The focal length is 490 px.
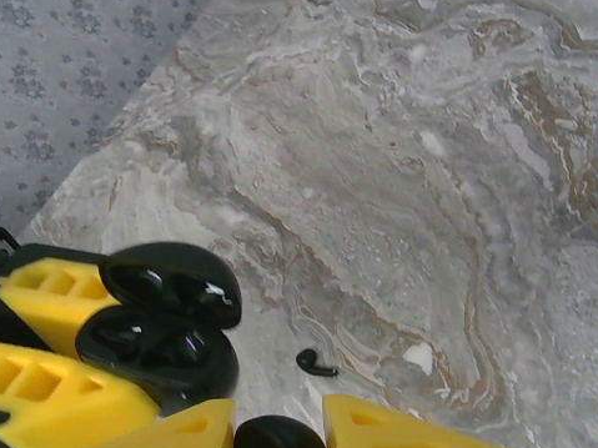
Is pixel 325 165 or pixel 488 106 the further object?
pixel 325 165

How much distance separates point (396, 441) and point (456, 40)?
45.3 cm

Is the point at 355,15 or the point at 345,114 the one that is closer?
the point at 345,114

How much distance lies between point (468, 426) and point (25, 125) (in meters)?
0.625

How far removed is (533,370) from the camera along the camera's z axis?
299 mm

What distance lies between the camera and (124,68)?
698mm

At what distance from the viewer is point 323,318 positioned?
0.375m

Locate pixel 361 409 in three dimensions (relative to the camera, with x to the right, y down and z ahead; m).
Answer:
(0.011, 0.032, 0.083)

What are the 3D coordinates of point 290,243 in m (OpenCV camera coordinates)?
(-0.008, 0.018, 0.425)

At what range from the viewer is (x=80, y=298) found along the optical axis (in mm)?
158

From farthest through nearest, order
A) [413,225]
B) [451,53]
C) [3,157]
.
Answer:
[3,157], [451,53], [413,225]

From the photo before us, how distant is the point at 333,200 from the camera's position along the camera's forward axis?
0.428 m

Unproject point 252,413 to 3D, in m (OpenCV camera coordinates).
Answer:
(-0.035, 0.143, 0.361)

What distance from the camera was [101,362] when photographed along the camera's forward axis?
5.26 inches

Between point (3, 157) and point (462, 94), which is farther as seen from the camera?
point (3, 157)

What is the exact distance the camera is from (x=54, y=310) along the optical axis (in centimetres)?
15.5

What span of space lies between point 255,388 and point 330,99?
0.286 m

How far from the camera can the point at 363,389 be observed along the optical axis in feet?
1.102

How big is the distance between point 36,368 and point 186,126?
46.8cm

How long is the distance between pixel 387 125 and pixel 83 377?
363 millimetres

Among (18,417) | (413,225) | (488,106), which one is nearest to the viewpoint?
(18,417)

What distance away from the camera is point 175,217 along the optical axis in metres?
0.505

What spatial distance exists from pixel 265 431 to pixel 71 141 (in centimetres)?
69.4
